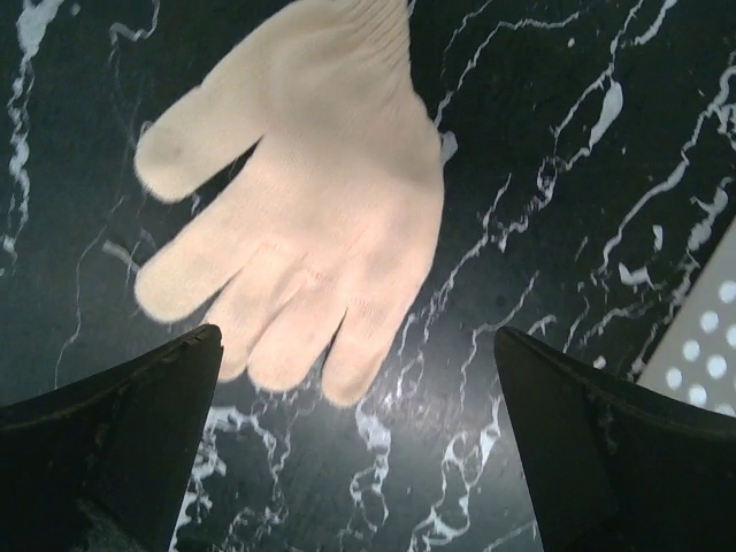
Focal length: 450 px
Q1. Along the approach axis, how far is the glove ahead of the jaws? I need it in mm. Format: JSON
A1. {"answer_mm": 61}

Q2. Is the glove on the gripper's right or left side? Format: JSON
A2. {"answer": "left"}

